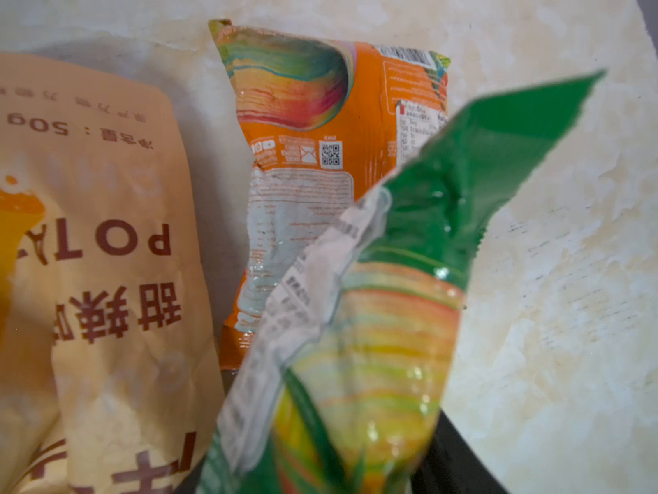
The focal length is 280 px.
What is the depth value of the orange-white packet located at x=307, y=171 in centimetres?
12.5
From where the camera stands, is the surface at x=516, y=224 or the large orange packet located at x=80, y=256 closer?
large orange packet located at x=80, y=256
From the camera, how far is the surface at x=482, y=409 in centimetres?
16.6
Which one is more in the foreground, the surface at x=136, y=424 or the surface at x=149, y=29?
surface at x=136, y=424
